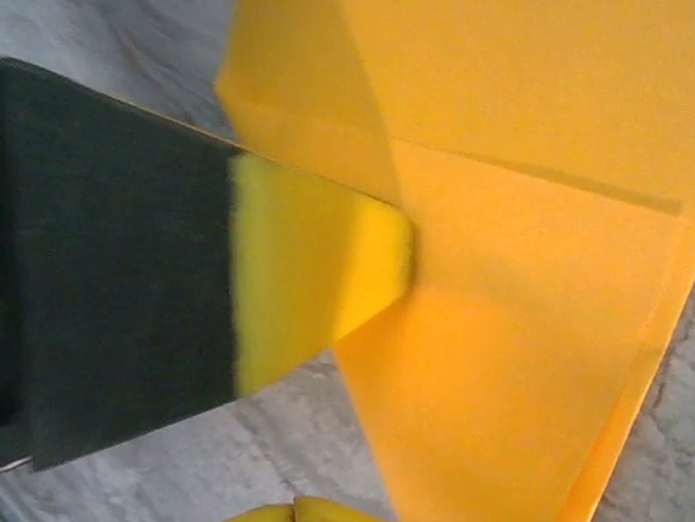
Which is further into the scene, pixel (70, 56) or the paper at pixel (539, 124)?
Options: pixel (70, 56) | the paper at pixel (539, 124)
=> pixel (70, 56)
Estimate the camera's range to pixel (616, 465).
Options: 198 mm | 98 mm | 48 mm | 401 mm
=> 98 mm
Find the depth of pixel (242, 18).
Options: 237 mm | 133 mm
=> 133 mm
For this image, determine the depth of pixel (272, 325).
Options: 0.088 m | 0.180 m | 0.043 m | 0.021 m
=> 0.088 m
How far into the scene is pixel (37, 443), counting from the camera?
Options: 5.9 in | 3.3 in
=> 3.3 in
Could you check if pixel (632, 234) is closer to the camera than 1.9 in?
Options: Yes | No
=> No
